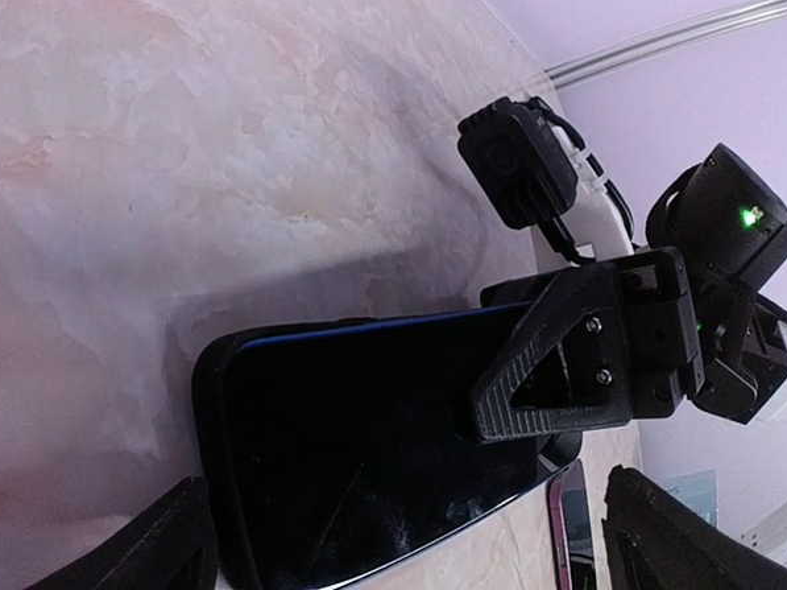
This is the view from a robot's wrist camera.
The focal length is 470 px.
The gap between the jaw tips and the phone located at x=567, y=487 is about 23.2 cm.
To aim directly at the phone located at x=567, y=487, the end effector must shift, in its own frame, down.
